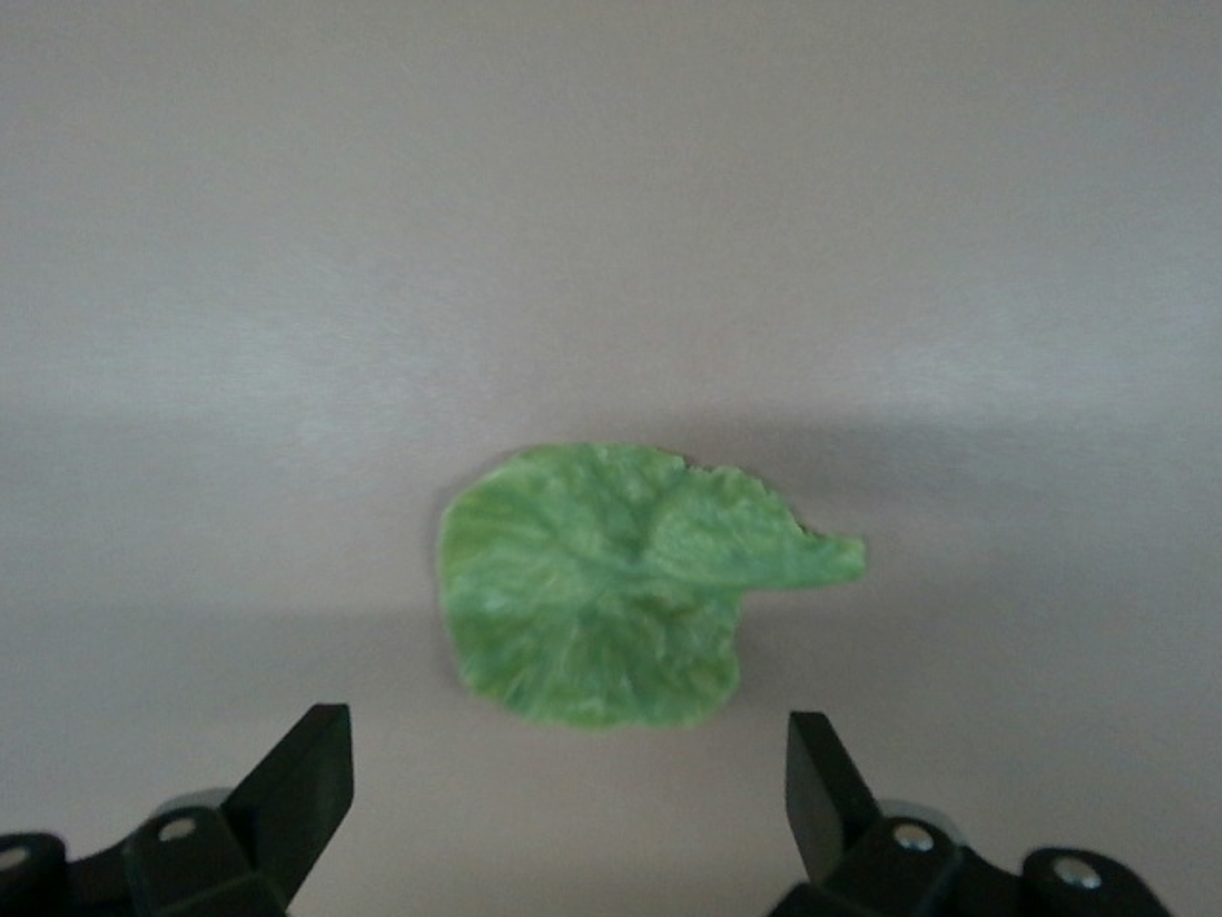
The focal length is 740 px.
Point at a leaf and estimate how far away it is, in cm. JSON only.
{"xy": [600, 564], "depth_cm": 26.8}
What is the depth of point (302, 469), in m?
0.267
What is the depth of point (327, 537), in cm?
26.9
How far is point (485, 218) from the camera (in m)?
0.264
